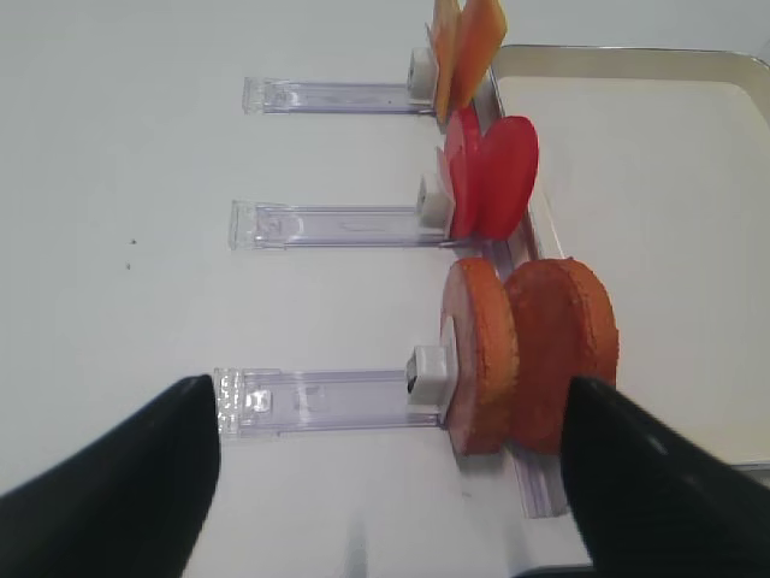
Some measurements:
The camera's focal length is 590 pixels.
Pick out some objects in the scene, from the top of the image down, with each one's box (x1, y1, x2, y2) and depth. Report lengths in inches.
1. orange triangular piece: [450, 0, 508, 110]; 16.0 in
2. orange triangular piece: [430, 0, 461, 123]; 17.6 in
3. clear plastic rail: [243, 77, 434, 114]; 19.1 in
4. red oval piece: [444, 105, 481, 238]; 14.2 in
5. red oval piece: [475, 117, 539, 240]; 13.8 in
6. clear plastic rail: [229, 201, 467, 250]; 15.9 in
7. red oval piece: [442, 258, 519, 455]; 10.1 in
8. red oval piece: [505, 259, 618, 454]; 11.0 in

